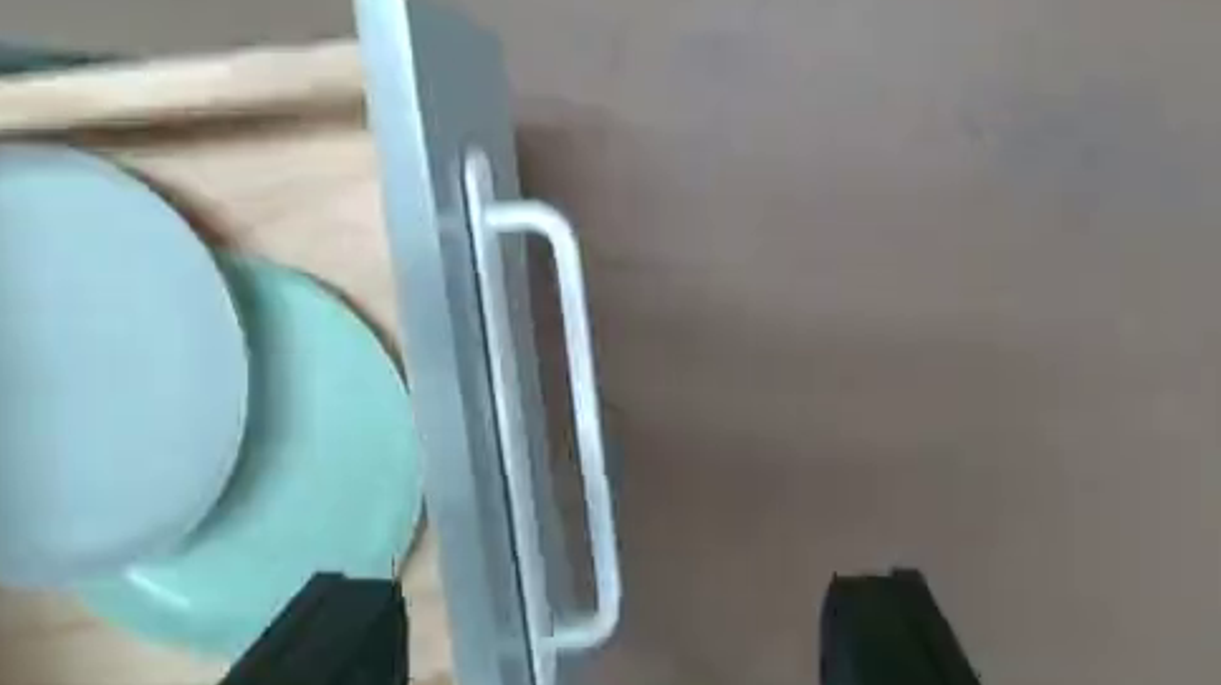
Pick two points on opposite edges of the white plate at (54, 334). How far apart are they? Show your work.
Real span: about 19.6 cm
Edge pixels: (56, 147), (56, 582)
Span in pixels = 582 - 147 = 435 px
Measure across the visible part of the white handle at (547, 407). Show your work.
Real span: about 16.7 cm
Edge pixels: (519, 200), (581, 651)
Span in pixels = sqrt((581 - 519)^2 + (651 - 200)^2) = 455 px
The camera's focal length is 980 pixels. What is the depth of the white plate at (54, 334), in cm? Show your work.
Depth = focal length * real span / span in pixels = 980 * 19.6 / 435 = 44.2 cm
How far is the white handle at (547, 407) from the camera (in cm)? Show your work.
Depth = focal length * real span / span in pixels = 980 * 16.7 / 455 = 36.0 cm
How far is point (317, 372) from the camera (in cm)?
44.3
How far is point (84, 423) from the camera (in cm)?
43.0
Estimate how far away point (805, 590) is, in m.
0.630
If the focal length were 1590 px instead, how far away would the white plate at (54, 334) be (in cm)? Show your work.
Depth = focal length * real span / span in pixels = 1590 * 19.6 / 435 = 71.6 cm
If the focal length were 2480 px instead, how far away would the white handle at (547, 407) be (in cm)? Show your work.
Depth = focal length * real span / span in pixels = 2480 * 16.7 / 455 = 91.0 cm
